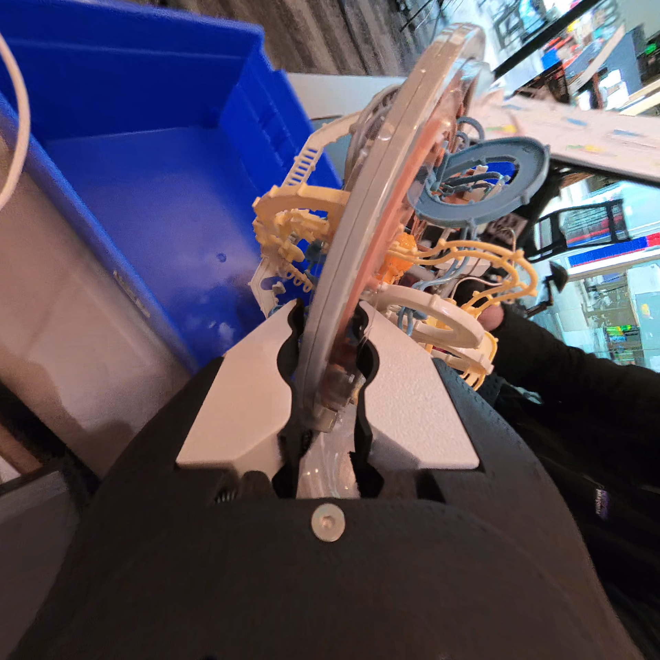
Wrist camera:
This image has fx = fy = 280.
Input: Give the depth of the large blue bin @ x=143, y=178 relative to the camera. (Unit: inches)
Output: Approx. 10 inches.
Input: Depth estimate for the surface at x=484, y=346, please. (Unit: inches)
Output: Approx. 6 inches.
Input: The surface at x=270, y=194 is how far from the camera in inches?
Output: Approx. 5 inches.
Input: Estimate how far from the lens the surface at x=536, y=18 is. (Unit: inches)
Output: Approx. 162 inches.
